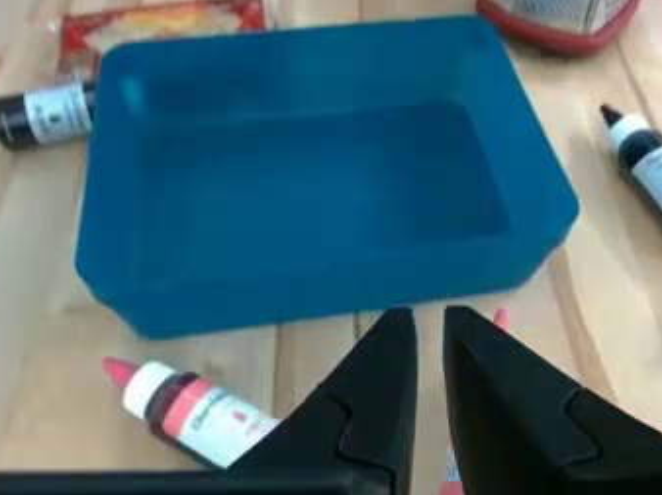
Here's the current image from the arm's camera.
On the wrist cam picture, the small red-labelled bottle located at 202,421 is away from where the fingers aim, vertically, by 12 cm down.
For alignment with the small red-labelled bottle located at 202,421, the direction of travel is left.
Projected onto the approach axis, the distance from the fingertips to the small red-labelled bottle located at 202,421 comes to 14 cm.
